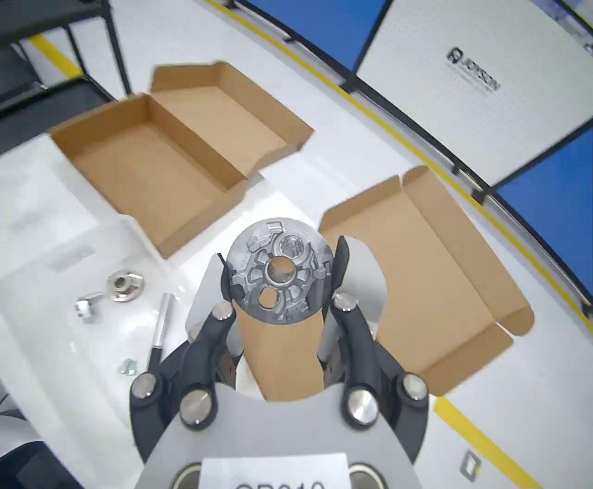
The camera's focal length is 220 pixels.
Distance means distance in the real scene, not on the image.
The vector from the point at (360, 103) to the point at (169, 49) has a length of 4.8 feet.
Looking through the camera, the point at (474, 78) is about 4.3 feet away.
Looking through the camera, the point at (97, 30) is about 4.6 feet away.
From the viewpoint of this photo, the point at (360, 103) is 5.8 feet away.
